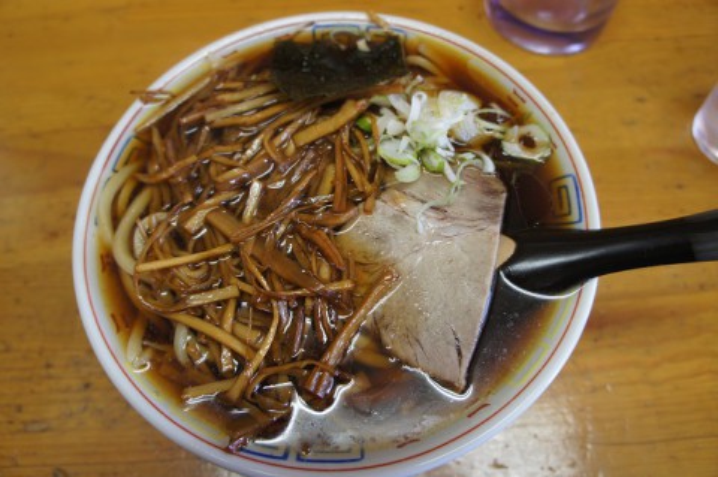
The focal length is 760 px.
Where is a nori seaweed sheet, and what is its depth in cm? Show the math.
Location: (334, 66)
Endpoints: (272, 72), (403, 60)
Apparent span = √((403 - 272)² + (72 - 60)²) = 132 px
Real span ≈ 6.0 cm
Depth = focal length × real span / apparent span = 760 × 6.0 / 132 = 34.5 cm
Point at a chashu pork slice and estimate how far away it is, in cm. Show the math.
Location: (434, 269)
Endpoints: (431, 376), (437, 175)
Apparent span = √((437 - 431)² + (376 - 175)²) = 201 px
Real span ≈ 8.1 cm
Depth = focal length × real span / apparent span = 760 × 8.1 / 201 = 30.6 cm
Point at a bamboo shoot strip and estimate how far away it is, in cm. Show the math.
Location: (347, 335)
Endpoints: (311, 394), (392, 269)
Apparent span = √((392 - 311)² + (394 - 269)²) = 149 px
Real span ≈ 5.7 cm
Depth = focal length × real span / apparent span = 760 × 5.7 / 149 = 29.1 cm
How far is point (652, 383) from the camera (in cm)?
33.2
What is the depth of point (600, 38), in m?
0.425
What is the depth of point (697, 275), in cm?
35.4
